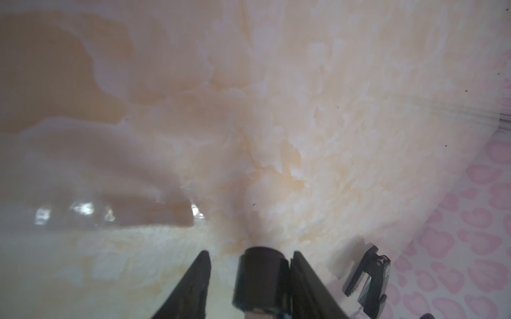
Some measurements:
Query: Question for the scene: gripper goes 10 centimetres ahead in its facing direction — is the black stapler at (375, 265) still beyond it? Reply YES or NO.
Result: YES
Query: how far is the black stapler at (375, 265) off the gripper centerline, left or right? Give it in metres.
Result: 0.24 metres to the right
